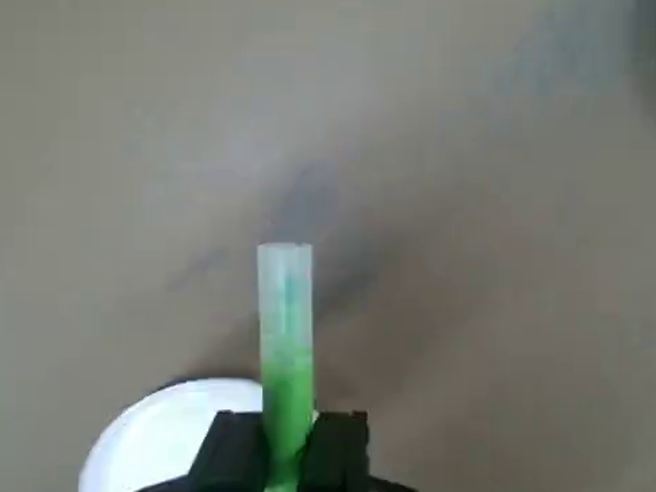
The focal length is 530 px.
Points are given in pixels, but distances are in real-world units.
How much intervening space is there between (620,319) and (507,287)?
0.083 meters

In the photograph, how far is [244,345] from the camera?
341 mm

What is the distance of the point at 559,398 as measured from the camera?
357 millimetres

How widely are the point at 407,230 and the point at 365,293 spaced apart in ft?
0.162

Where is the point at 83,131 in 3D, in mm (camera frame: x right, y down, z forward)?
(-151, -70, 322)

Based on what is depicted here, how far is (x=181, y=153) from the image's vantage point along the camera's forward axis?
327 mm

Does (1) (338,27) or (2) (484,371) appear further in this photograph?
(2) (484,371)

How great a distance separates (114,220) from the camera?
32.8 centimetres

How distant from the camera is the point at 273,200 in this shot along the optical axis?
33.4cm

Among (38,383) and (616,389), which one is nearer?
(38,383)

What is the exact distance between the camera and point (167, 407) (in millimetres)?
330

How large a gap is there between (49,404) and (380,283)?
0.234 metres

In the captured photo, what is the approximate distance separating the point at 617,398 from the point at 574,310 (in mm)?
73

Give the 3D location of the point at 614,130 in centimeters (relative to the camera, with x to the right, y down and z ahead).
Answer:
(18.6, -7.5, 34.3)

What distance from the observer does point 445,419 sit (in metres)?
0.354

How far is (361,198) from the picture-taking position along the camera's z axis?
337mm
